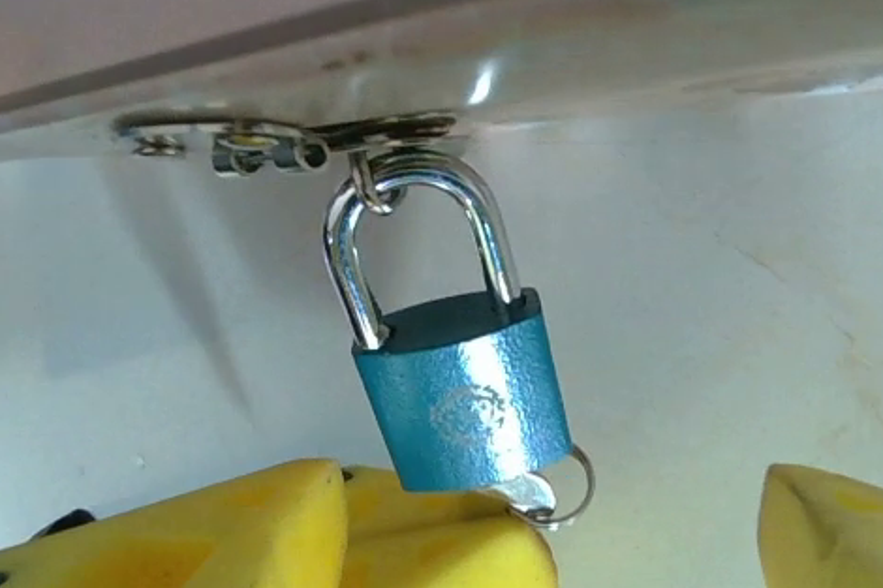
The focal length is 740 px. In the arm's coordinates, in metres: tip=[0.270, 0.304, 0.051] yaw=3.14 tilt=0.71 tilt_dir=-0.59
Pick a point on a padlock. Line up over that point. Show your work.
Padlock: at (461, 393)
Going straight down, the gripper lands at: (687, 416)
Gap right in the picture: about -0.011 m
Gap up in the picture: about 0.013 m
Picture right, in the arm's axes = (cos(yaw), sin(yaw)) = (cos(3.14), sin(3.14)) = (-1.000, 0.002)
Picture up, in the arm's axes = (-sin(yaw), cos(yaw)) = (-0.002, -1.000)
Move = gap right * picture right + gap up * picture up = -0.011 * (-1.000, 0.002) + 0.013 * (-0.002, -1.000) = (0.011, -0.013) m
New position = tip + move = (0.270, 0.304) + (0.011, -0.013) = (0.281, 0.291) m
Distance to move = sqrt(0.011^2 + (-0.013)^2) = 0.017 m
Lined up to begin with (within 0.02 m)? 0.017 < 0.02, so yes
